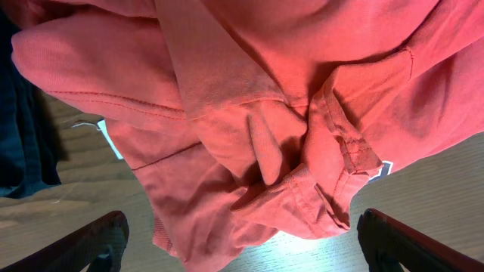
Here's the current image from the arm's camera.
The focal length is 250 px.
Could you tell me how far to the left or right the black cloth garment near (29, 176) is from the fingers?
left by 13.7 centimetres
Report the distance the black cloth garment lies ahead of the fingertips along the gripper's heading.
approximately 5.7 centimetres
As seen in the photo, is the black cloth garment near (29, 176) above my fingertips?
yes
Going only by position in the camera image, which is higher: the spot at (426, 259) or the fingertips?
the fingertips
